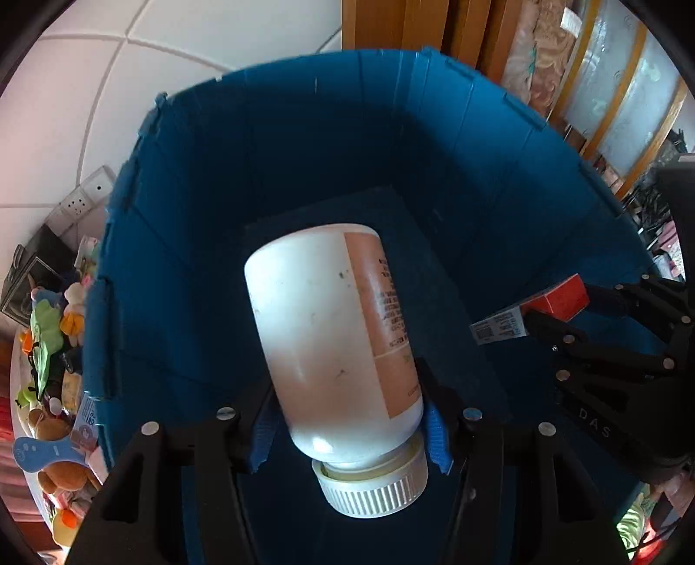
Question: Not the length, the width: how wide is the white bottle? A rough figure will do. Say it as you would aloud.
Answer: Two inches

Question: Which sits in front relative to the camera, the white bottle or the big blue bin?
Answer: The white bottle

